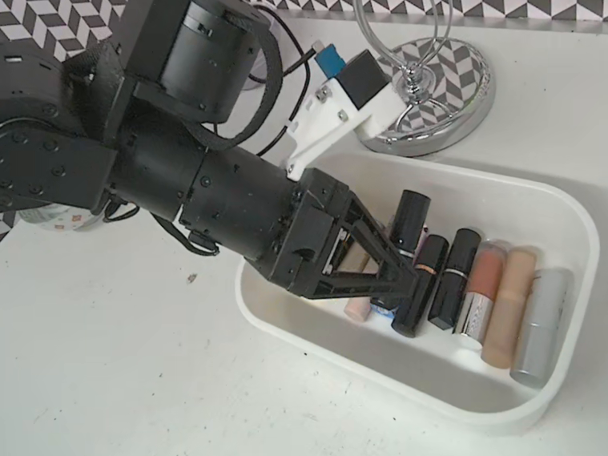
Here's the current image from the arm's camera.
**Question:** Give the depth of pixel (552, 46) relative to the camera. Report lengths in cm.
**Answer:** Estimated at 54.2 cm.

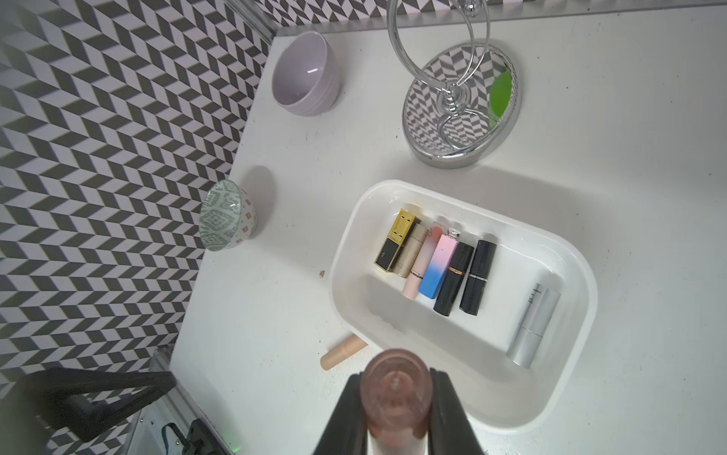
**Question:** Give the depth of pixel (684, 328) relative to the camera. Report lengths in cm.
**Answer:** Estimated at 21.4 cm.

